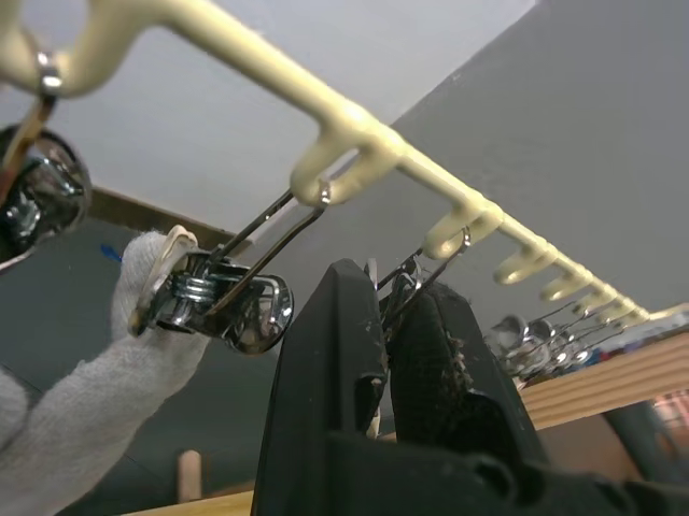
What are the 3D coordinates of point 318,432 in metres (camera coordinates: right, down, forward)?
(-0.004, 0.026, 0.062)

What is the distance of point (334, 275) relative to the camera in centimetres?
8.3

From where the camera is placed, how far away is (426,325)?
0.078m

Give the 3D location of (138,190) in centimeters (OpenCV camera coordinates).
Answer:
(-40.7, -12.8, 84.0)

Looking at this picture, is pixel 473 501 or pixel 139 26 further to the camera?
pixel 139 26

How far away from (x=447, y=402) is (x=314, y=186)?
0.050 metres

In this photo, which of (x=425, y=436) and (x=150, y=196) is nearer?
(x=425, y=436)

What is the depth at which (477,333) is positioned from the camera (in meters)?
0.074

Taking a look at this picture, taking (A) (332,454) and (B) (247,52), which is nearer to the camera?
(A) (332,454)

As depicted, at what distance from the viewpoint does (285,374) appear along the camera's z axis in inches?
2.79

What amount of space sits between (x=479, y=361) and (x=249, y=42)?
0.067 m

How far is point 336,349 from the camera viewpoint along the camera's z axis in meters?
0.066

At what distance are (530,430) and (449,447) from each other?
1.2cm

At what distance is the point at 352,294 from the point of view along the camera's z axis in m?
0.077

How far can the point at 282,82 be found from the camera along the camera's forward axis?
78mm

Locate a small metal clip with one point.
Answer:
(389, 292)

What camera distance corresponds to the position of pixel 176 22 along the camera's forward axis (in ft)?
0.233

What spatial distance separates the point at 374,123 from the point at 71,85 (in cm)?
6.3
